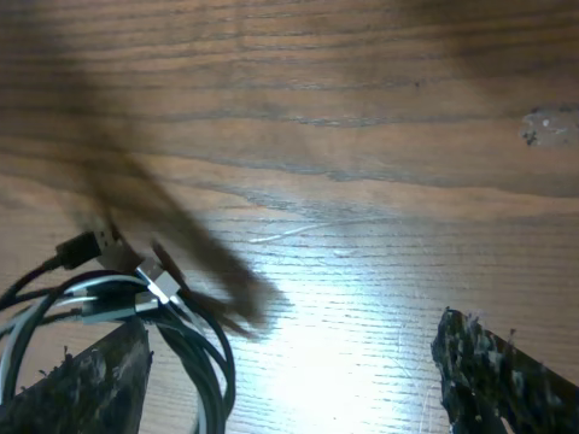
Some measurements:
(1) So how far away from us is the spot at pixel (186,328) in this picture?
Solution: 22.2 cm
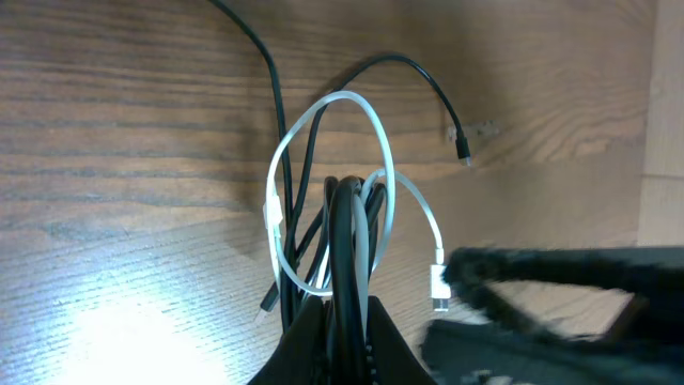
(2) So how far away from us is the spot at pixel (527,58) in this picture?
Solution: 40.1 cm
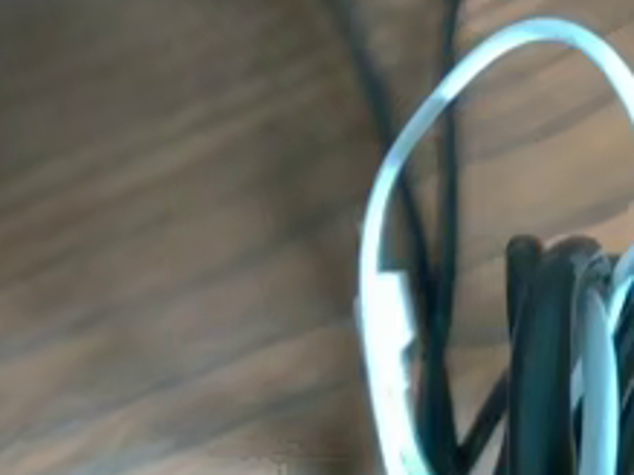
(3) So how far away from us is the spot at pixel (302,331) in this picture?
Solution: 21.8 cm
